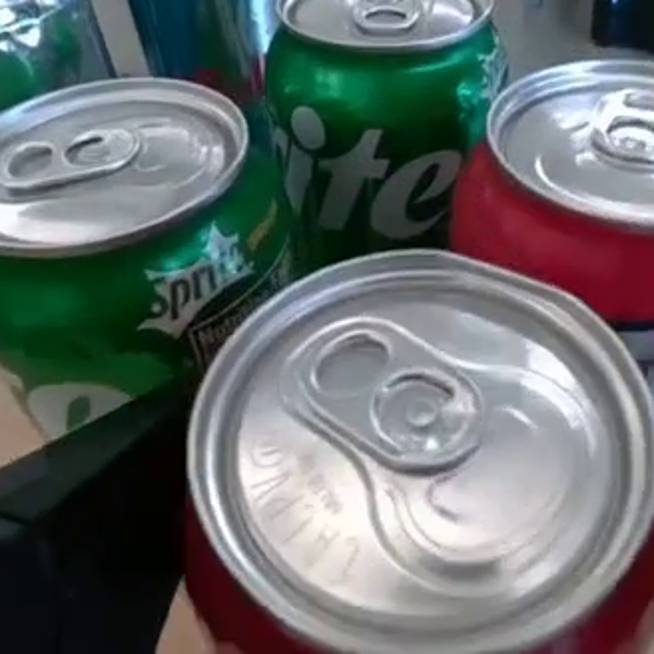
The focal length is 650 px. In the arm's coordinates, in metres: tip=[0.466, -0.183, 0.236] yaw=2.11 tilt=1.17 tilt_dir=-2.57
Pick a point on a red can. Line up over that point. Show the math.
Red can: at (423, 415)
Going straight down, the gripper lands at: (458, 404)
Error right in the picture ≈ -0.005 m
Error up in the picture ≈ -0.022 m
Picture right, in the arm's axes = (cos(yaw), sin(yaw)) = (cos(2.11), sin(2.11)) = (-0.513, 0.858)
Picture up, in the arm's axes = (-sin(yaw), cos(yaw)) = (-0.858, -0.513)
Move = error right · picture right + error up · picture up = -0.005 · (-0.513, 0.858) + (-0.022) · (-0.858, -0.513) = (0.021, 0.007) m
Target = tip + move = (0.466, -0.183) + (0.021, 0.007) = (0.487, -0.176) m
Length of the move = √(0.021² + 0.007²) = 0.022 m
Lined up already (within 0.02 m)? 0.022 ≥ 0.02, so no
